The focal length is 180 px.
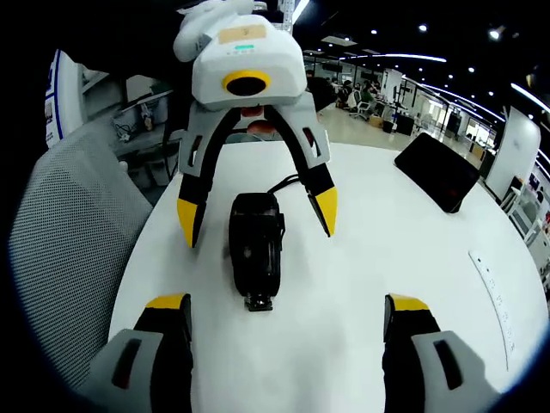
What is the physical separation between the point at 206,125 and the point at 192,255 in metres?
0.159

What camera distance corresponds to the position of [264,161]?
0.396 m

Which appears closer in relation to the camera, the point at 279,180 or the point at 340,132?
the point at 279,180

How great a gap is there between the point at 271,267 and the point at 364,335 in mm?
120

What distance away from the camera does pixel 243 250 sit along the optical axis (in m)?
0.139

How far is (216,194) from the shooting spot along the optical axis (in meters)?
0.300

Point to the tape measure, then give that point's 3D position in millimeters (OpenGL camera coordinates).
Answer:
[256, 249], at (-20, -30, -138)

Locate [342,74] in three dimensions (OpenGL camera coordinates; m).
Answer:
(1.871, 4.227, -4.237)

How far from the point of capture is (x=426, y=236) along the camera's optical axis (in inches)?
9.37

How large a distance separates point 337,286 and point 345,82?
241.16 inches

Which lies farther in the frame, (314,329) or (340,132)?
(340,132)

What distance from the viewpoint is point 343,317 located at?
15.5cm

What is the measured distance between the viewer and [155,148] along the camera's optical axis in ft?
3.777

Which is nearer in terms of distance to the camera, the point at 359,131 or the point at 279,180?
the point at 279,180

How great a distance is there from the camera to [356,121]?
3.831 meters

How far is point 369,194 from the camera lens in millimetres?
317

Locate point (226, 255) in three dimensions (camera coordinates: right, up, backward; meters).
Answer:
(-0.067, -0.054, -0.209)

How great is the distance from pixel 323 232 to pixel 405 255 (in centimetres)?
12.7
